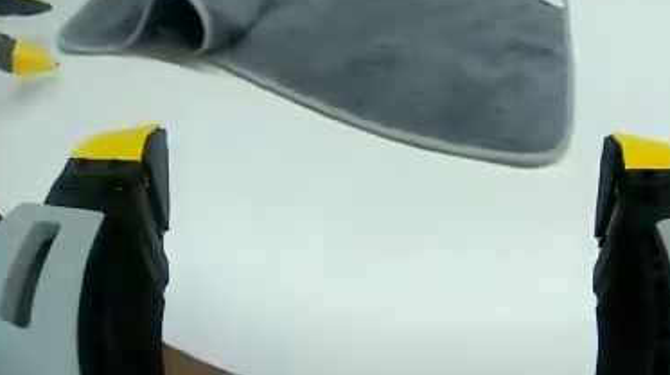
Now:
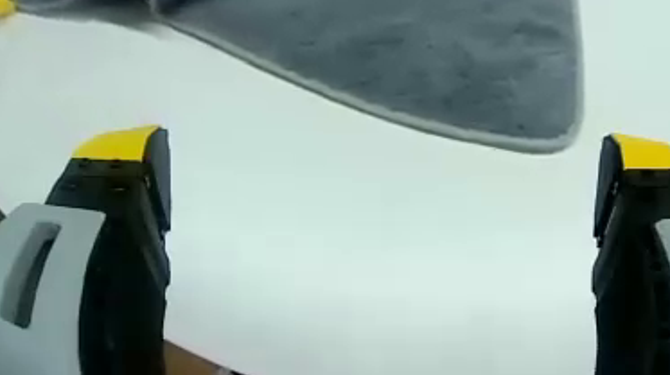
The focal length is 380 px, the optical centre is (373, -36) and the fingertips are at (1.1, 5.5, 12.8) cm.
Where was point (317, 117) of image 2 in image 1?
[314, 133]
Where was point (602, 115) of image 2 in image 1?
[591, 129]
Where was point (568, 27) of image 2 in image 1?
[559, 45]
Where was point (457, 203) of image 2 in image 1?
[450, 216]
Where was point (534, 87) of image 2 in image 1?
[525, 103]
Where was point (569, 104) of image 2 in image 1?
[558, 120]
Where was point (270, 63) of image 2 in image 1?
[269, 81]
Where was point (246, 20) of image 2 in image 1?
[249, 40]
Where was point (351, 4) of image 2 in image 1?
[346, 23]
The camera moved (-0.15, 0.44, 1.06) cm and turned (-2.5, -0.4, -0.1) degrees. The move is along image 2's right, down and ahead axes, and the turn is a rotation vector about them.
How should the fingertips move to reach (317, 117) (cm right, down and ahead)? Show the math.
In image 1: (314, 133)
Lens distortion: too large to triangulate
Depth by eye ≈ 23.9 cm
Right of the camera ≈ -3.8 cm
Down from the camera ≈ 10.3 cm
Offset = (right, down, depth) − fingertips = (-3.8, 10.3, 23.9) − (1.1, 5.5, 12.8) = (-4.9, 4.8, 11.1) cm
Is that point where the fingertips would close? no
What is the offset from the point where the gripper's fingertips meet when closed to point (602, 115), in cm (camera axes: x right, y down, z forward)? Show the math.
In image 1: (591, 129)
Lens distortion: too large to triangulate
Depth by eye ≈ 23.0 cm
Right of the camera ≈ 17.1 cm
Down from the camera ≈ 11.3 cm
Offset = (right, down, depth) − fingertips = (17.1, 11.3, 23.0) − (1.1, 5.5, 12.8) = (16.0, 5.8, 10.2) cm
Is that point where the fingertips would close? no
